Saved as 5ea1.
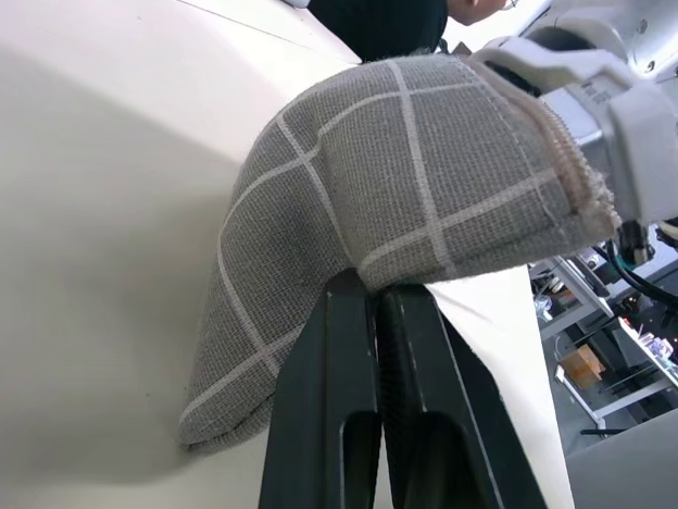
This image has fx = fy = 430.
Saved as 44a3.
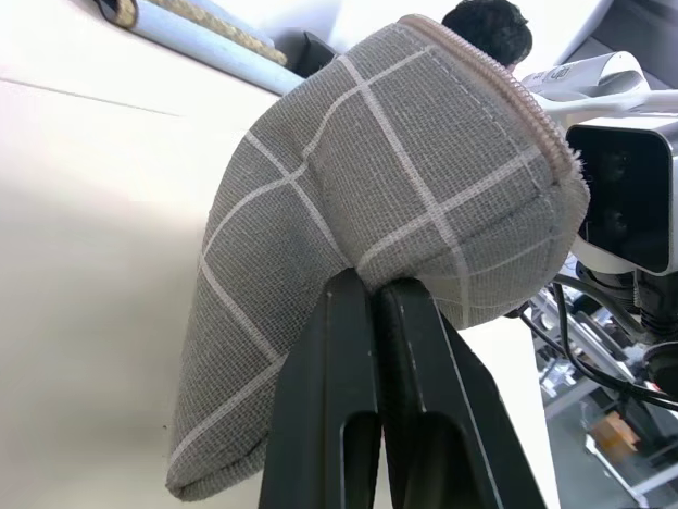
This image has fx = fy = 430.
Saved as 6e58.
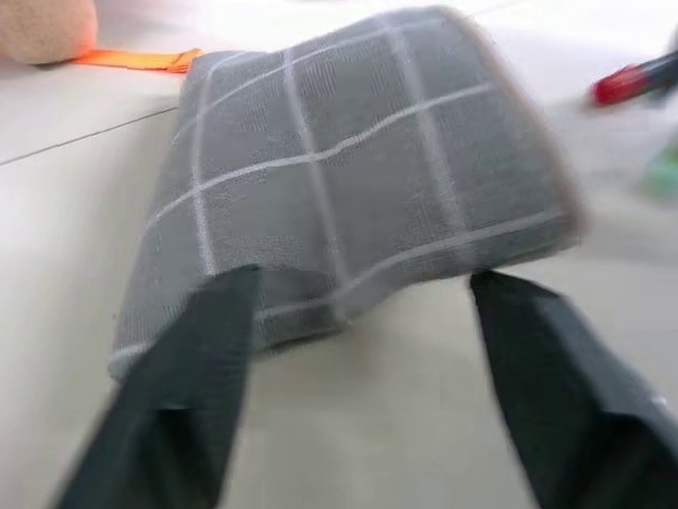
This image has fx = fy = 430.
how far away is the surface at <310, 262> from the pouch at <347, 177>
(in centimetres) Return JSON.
{"estimate_cm": 2.5}
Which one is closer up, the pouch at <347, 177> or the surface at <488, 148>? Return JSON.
{"estimate": "surface at <488, 148>"}
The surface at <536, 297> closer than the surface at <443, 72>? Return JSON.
{"estimate": true}
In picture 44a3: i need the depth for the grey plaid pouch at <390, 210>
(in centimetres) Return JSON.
{"estimate_cm": 8.8}
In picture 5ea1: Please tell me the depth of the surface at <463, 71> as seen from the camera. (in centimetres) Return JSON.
{"estimate_cm": 10.0}
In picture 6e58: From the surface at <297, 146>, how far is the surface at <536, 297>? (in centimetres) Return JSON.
{"estimate_cm": 8.3}
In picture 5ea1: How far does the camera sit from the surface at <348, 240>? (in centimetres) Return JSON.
{"estimate_cm": 9.5}
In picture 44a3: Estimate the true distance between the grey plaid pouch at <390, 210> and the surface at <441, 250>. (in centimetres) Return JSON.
{"estimate_cm": 1.3}
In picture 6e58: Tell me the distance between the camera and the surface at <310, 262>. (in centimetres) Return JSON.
{"estimate_cm": 11.5}
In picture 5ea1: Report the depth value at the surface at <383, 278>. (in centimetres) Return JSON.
{"estimate_cm": 8.2}
